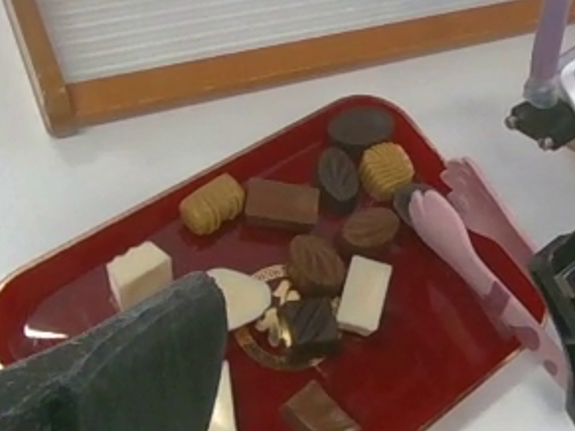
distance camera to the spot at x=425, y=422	16.4 inches
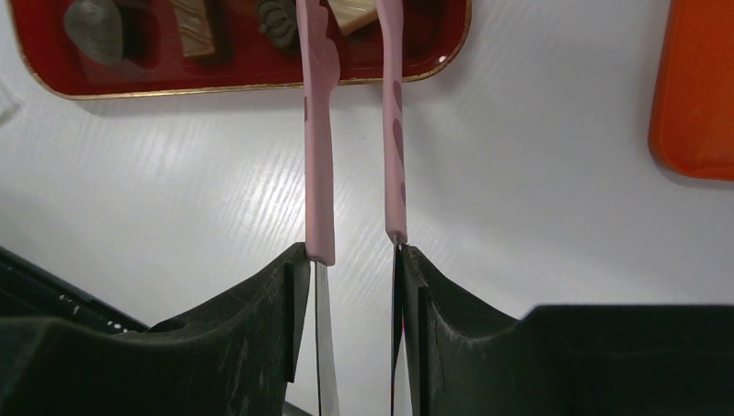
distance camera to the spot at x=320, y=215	5.9 inches
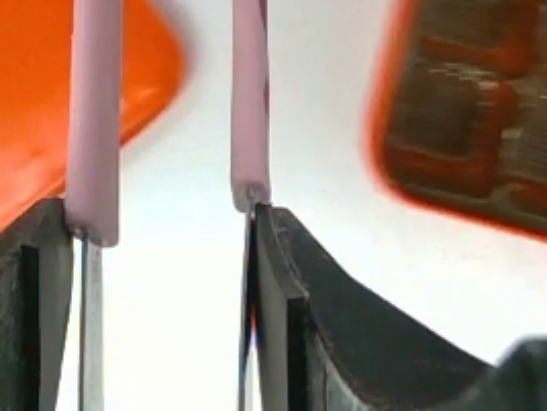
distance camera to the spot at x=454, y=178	12.5 inches
